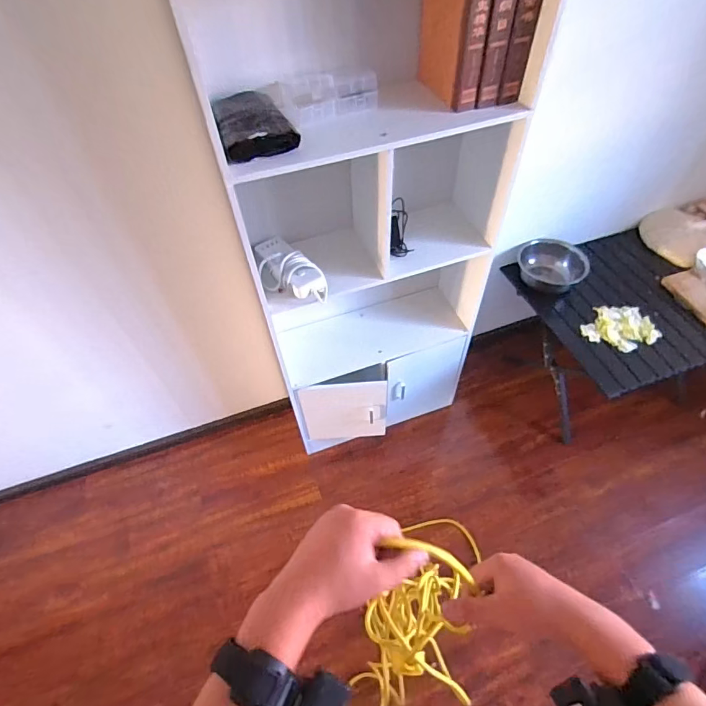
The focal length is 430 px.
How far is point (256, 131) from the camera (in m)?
0.75
